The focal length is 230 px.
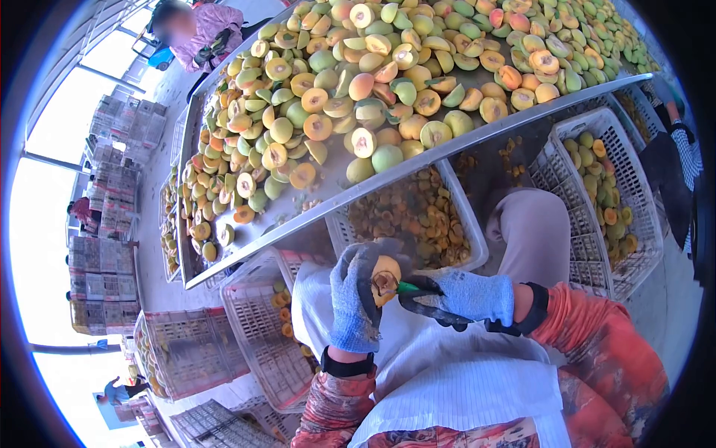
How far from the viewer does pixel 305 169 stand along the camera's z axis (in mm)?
488

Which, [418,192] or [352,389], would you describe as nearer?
[352,389]

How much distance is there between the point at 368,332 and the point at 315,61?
551mm

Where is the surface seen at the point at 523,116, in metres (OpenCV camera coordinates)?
(0.301, -0.210, 0.306)

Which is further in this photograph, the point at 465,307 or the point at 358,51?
the point at 358,51

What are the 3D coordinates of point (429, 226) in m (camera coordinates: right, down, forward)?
(0.197, -0.010, 0.635)

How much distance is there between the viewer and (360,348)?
23.5 cm

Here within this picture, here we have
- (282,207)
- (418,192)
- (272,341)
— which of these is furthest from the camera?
(272,341)

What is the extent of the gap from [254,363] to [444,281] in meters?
0.770

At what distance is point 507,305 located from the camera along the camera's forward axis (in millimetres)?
195

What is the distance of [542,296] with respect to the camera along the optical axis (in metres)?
0.188

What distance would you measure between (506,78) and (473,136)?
7.21 inches

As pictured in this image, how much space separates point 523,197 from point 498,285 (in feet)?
0.768

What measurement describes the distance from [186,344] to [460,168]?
1242mm

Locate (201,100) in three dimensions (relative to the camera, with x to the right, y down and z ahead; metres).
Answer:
(-0.876, -0.711, 0.878)

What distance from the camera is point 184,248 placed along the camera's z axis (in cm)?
67.1

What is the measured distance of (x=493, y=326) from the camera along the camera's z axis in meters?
0.250

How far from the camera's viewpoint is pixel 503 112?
1.121 feet

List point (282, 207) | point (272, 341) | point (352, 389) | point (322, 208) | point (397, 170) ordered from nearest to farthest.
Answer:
point (352, 389), point (397, 170), point (322, 208), point (282, 207), point (272, 341)

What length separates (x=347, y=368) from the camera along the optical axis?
23.7cm

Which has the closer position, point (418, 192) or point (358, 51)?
point (358, 51)

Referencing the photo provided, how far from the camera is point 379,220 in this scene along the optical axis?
2.263 ft

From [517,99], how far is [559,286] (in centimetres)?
36.3
